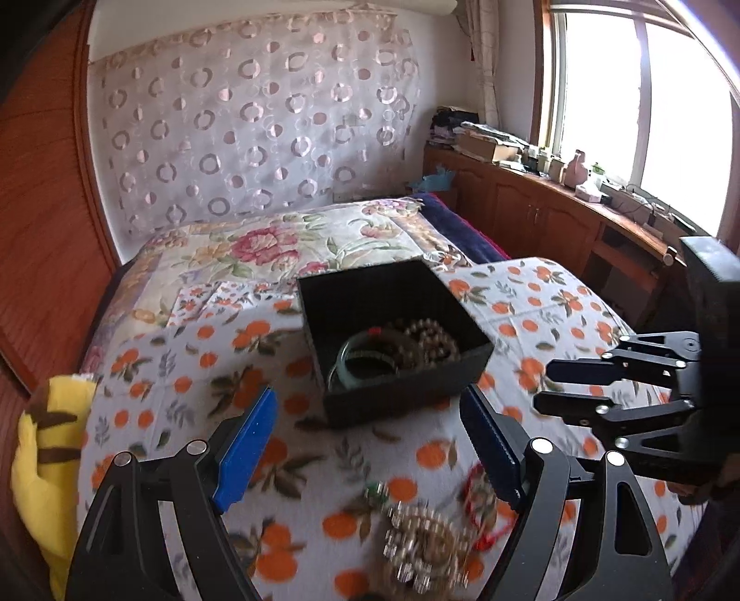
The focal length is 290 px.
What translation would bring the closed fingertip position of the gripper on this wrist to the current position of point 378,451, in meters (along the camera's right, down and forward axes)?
(0.007, 0.063, 0.057)

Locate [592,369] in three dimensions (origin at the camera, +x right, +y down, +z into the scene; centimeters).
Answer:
(15.3, 3.7, 14.8)

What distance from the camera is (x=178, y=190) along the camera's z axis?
1.479 m

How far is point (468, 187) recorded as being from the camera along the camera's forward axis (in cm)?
165.7

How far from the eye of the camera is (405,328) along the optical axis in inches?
10.89

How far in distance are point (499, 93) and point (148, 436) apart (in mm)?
2440

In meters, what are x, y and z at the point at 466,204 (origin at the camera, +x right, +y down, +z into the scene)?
(0.650, -0.735, 1.724)

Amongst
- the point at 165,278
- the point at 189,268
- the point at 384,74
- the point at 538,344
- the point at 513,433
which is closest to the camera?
the point at 513,433

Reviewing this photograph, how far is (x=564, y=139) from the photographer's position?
128.8cm

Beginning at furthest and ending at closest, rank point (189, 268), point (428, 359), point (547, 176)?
point (547, 176) → point (189, 268) → point (428, 359)

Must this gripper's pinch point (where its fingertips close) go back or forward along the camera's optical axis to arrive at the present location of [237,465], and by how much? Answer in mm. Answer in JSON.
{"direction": "back", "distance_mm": 60}

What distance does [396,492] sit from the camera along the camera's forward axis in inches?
6.45

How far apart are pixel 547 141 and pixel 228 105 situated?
6.961 ft

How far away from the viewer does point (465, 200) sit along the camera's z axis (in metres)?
1.724

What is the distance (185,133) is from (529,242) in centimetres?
220.2

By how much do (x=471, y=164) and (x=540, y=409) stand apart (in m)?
1.830

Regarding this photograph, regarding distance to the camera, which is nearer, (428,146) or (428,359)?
(428,359)

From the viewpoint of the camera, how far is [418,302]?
286 millimetres

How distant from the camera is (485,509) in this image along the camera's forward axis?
0.489 feet

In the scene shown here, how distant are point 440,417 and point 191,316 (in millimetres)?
726

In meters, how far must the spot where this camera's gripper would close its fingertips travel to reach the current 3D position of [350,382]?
0.083

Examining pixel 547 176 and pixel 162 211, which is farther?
pixel 162 211

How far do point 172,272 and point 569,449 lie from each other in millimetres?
1108

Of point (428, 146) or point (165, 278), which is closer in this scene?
point (165, 278)

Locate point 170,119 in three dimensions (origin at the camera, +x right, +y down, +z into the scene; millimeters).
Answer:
(-1273, -1251, 1149)

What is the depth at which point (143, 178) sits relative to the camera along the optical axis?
50.91 inches

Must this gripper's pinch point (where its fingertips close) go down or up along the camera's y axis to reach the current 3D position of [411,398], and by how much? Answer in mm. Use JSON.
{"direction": "down", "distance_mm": 25}
